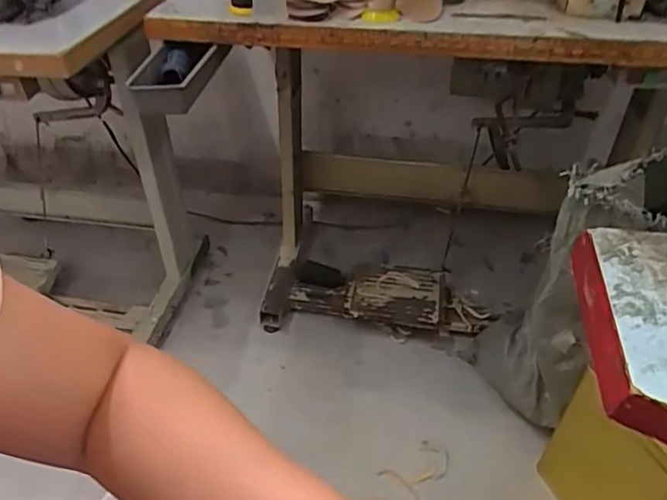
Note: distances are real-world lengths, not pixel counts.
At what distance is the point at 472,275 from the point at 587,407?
27.23 inches

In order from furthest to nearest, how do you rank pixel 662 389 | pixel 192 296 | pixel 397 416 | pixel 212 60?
pixel 192 296, pixel 397 416, pixel 212 60, pixel 662 389

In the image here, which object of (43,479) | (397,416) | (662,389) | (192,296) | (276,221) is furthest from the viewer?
(276,221)

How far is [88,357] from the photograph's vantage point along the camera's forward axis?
0.974 ft

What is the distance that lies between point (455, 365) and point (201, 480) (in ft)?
3.571

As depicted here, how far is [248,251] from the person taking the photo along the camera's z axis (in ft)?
5.291

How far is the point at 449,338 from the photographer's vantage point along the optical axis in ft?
4.408

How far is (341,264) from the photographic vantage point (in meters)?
1.597

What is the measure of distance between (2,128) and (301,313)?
1.043 meters

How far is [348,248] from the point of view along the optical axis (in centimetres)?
160.4

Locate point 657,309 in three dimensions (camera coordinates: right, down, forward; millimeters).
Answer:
(237, 44, 418)

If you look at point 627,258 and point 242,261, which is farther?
point 242,261

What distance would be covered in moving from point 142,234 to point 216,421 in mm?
1215

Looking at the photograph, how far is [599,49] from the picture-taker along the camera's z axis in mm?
859

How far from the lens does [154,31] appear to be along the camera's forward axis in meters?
0.946

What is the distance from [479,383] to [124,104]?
0.959 metres

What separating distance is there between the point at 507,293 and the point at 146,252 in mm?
1017

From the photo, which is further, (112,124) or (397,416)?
(112,124)

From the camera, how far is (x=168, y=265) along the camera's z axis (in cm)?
139.6

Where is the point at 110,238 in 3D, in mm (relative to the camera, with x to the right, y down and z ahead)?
(-583, -29, 1438)

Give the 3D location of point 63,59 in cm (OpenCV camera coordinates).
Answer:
(-39.2, -27.6, 79.5)

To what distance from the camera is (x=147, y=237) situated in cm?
141.7
